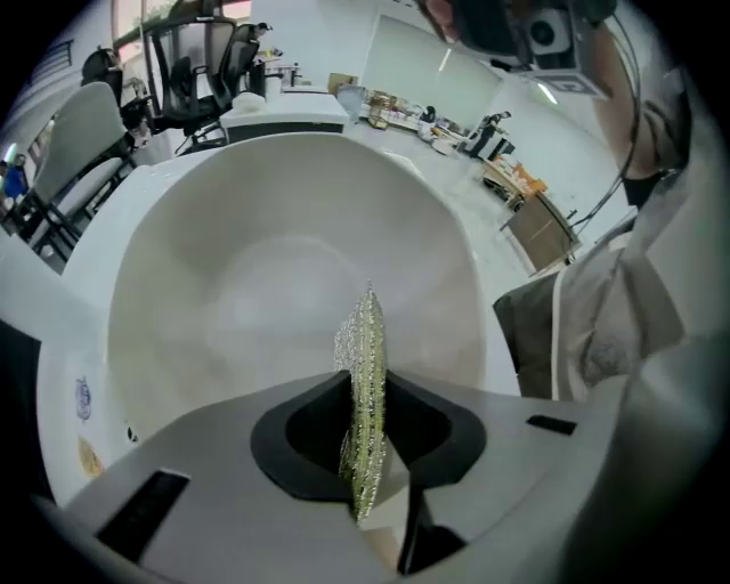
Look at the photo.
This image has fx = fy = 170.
[request] What's the distance from my viewpoint to the spot at pixel [430, 400]?
[reply] 6.1 centimeters
[request] How far into the scene is the spot at pixel [438, 177], counting from the camera?
[reply] 252.8 centimeters
[request] Depth to the spot at pixel [343, 228], please.
[reply] 18.4 centimeters
[request] I need the actual distance from the spot at pixel [438, 177] to the spot at pixel [386, 146], not the on-screen one.
[reply] 109.8 centimeters
[request] how much further back is the spot at pixel [289, 227] compared to the spot at pixel [289, 343]
[reply] 2.6 centimeters
